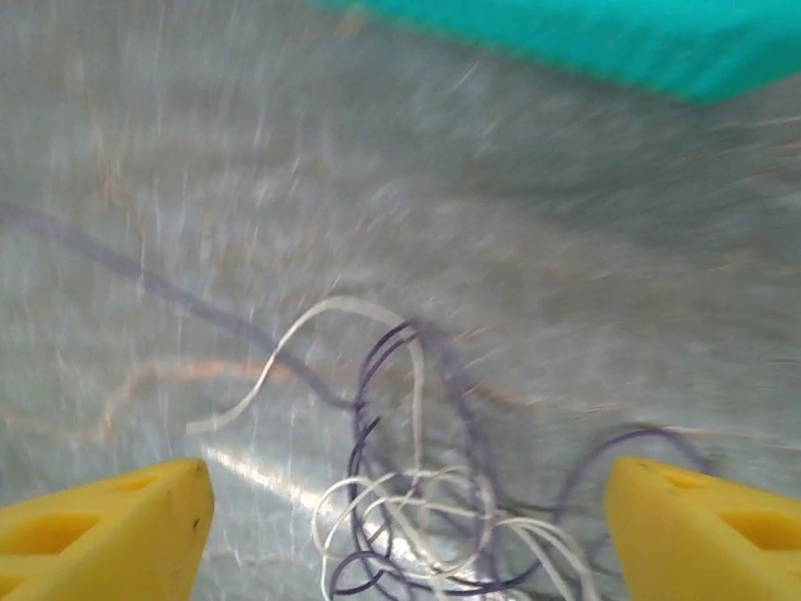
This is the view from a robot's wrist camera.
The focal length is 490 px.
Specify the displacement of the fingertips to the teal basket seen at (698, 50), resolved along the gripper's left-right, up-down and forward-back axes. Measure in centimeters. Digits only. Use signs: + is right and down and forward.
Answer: (8.4, -7.5, 8.8)
